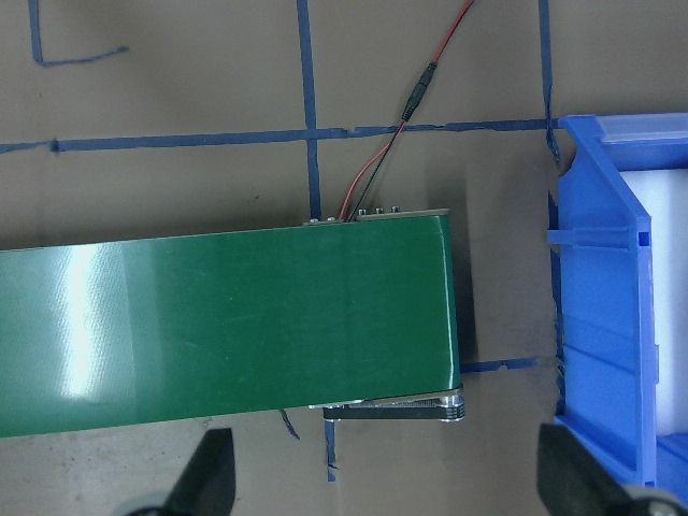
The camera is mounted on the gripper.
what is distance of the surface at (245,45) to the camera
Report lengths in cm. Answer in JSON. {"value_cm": 46.7}
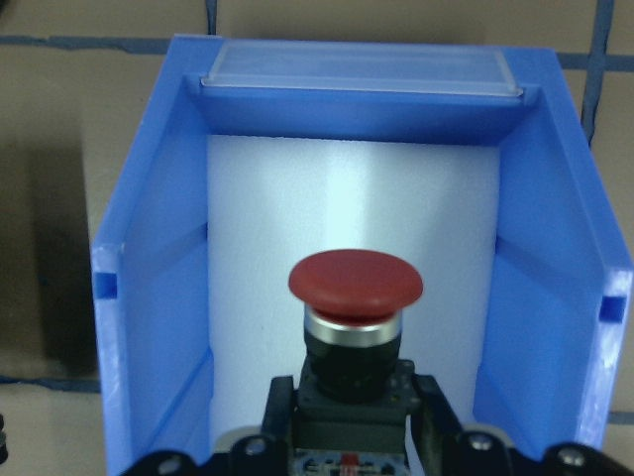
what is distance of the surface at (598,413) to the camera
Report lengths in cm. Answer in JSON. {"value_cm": 17.9}
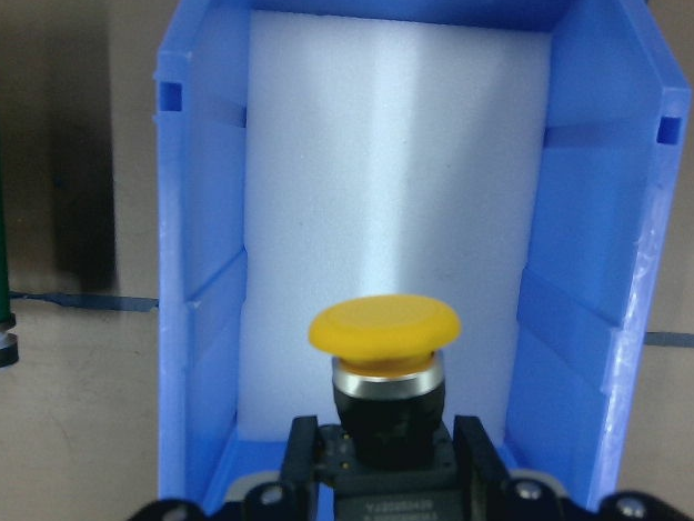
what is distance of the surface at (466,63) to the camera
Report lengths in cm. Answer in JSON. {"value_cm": 29.5}
